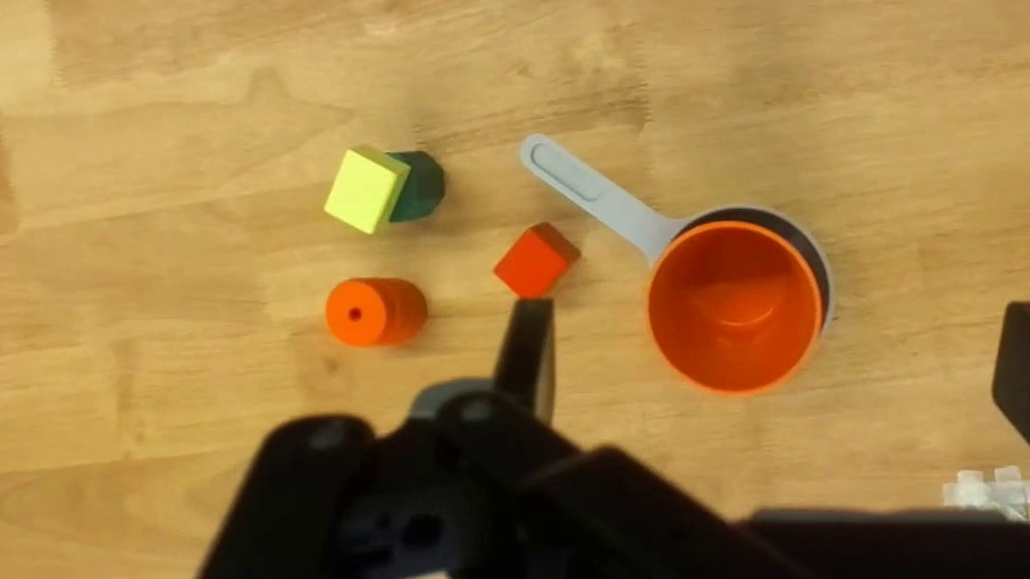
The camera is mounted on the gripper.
- Dragging the mouse pointer from the green block at (421, 194) to the orange cup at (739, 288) in this image, which way would it move, left or right?
- Right.
- If a bug swapped left and right in a detector, which object would it wrongly call the right one, the short ridged orange cylinder at (376, 311) or the orange cup?
- The short ridged orange cylinder.
- If the photo were rotated 90 degrees clockwise, which would be further left: the orange cup or the yellow block at (371, 175)?
- The orange cup.
